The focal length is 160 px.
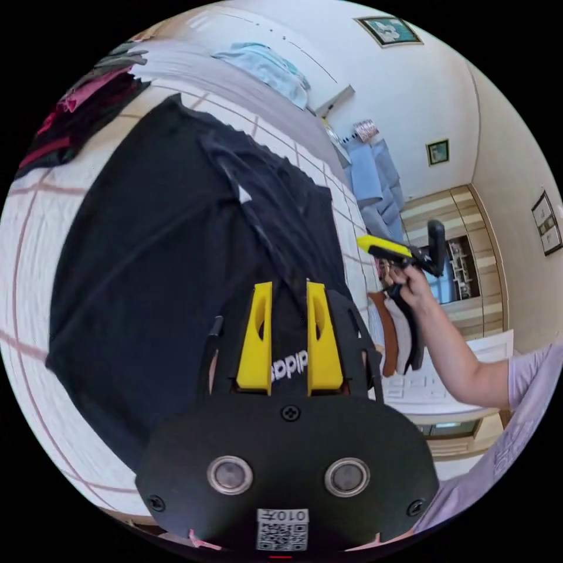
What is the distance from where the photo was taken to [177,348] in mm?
131

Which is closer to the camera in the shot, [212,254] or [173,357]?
[173,357]

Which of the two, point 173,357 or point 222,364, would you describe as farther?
point 173,357

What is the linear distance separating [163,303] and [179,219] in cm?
9.7

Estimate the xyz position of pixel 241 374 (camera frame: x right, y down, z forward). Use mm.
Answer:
(-19, 38, 65)

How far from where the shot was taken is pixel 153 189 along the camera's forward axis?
0.438 feet

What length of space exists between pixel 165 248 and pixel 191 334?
92mm

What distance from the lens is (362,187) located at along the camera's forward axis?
1251 mm

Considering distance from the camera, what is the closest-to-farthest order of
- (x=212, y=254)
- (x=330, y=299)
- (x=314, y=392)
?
(x=314, y=392), (x=330, y=299), (x=212, y=254)

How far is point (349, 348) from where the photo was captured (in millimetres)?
74

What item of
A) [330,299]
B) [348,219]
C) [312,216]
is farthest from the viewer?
[348,219]

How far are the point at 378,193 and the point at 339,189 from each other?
0.931 meters

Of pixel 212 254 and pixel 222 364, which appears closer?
pixel 222 364

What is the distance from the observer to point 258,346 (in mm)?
76

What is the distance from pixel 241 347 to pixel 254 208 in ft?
0.727

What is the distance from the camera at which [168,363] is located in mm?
121

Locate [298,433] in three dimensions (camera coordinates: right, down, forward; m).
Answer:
(0.004, 0.046, 0.040)

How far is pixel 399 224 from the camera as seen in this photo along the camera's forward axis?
2.294 meters

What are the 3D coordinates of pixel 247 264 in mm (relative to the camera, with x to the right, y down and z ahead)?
(-50, -31, 213)

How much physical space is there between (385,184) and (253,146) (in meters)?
2.213

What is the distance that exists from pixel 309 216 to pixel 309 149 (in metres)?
0.402

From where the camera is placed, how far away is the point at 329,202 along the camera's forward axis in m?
0.432

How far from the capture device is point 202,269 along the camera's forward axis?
0.553 ft
